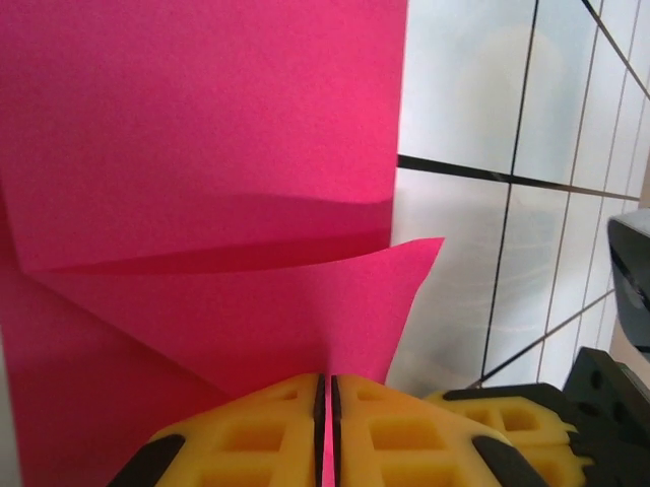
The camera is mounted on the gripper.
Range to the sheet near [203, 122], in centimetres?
7.5 centimetres.

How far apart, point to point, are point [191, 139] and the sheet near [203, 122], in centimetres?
0.4 centimetres.

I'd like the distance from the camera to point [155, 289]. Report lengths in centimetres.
7.2 centimetres.

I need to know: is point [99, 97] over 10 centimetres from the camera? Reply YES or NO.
NO.

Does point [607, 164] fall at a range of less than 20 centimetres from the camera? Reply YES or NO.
NO.

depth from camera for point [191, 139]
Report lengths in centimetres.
7.4 centimetres.

